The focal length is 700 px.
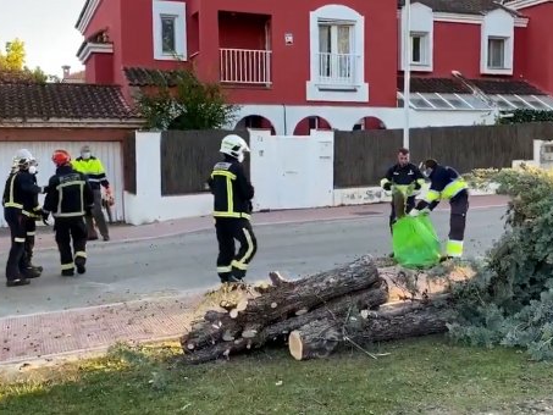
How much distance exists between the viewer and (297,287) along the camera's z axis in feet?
19.8

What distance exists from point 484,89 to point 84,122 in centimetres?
1467

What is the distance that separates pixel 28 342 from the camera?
6.91 meters

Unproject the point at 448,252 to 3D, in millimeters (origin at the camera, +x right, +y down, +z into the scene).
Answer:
(2251, 584, 9088)

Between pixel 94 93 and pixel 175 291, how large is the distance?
11691 millimetres

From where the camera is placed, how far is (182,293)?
891cm

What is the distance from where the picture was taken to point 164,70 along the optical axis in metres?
20.7

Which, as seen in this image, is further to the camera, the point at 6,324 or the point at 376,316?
the point at 6,324

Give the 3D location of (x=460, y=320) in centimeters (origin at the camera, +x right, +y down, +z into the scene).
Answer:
(170, 104, 640)

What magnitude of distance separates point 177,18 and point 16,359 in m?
16.7

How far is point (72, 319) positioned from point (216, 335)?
2469mm

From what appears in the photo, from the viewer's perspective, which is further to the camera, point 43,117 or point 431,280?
point 43,117

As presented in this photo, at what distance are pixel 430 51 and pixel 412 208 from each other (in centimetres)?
1748

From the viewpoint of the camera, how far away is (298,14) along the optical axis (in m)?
21.2

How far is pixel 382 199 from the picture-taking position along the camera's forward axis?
19323mm

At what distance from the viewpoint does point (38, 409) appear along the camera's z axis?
197 inches

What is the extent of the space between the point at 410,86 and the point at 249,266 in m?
15.5

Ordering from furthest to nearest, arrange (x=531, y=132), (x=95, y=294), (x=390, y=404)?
(x=531, y=132) > (x=95, y=294) > (x=390, y=404)

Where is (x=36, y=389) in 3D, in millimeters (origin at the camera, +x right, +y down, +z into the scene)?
(-1791, 1364, 5405)

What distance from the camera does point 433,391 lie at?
4979 millimetres

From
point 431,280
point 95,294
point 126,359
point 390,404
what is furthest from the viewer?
point 95,294

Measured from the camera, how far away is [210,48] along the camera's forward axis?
20.4 m

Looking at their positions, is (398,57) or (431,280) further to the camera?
(398,57)
